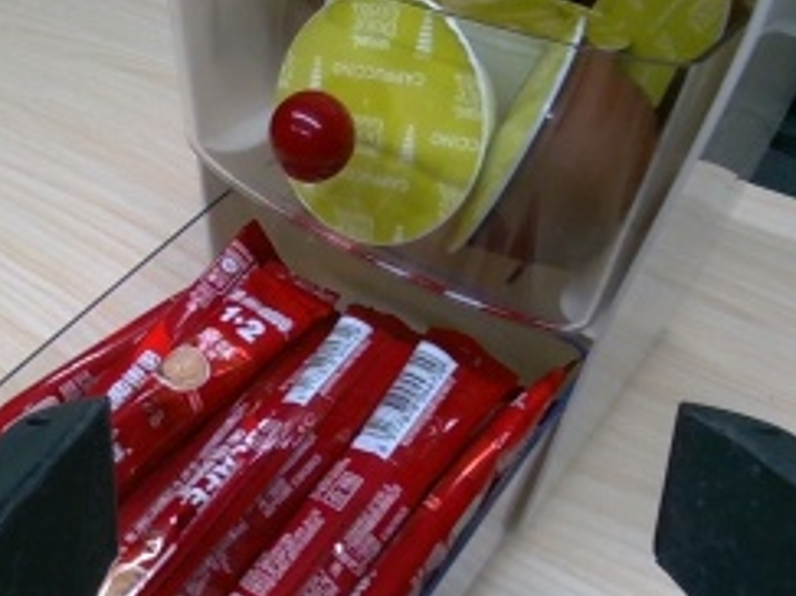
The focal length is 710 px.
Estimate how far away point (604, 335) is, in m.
0.152
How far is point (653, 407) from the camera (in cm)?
27.5
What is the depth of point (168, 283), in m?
0.212
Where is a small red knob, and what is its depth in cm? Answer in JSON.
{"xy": [312, 135], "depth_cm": 13.7}
